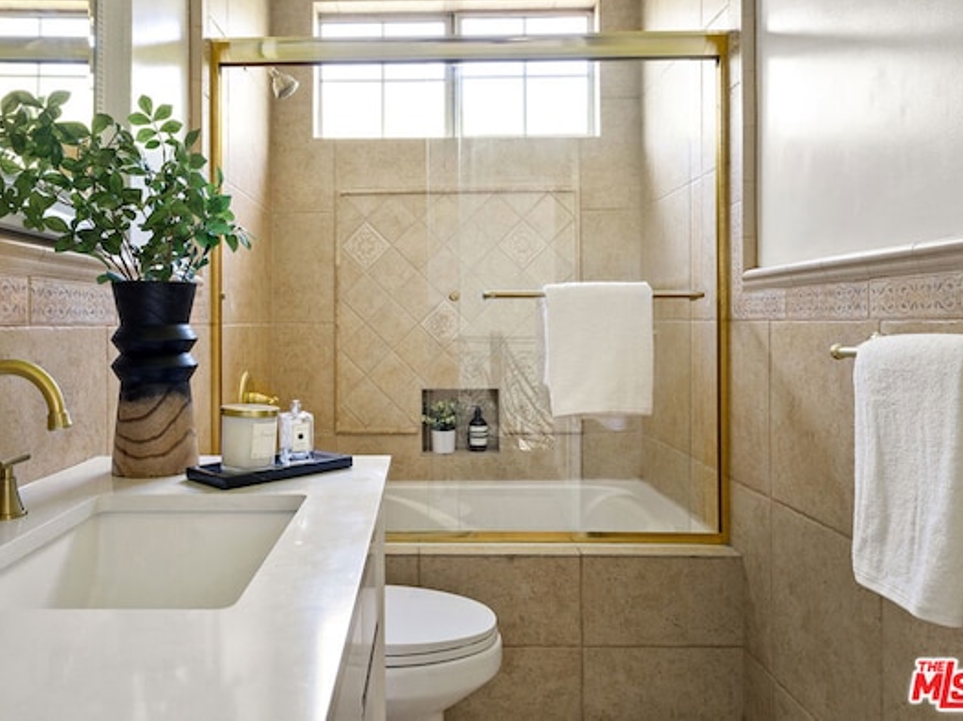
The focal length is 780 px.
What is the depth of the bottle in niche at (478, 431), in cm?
232.8
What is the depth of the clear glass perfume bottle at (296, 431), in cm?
123.6
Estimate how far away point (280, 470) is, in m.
1.12
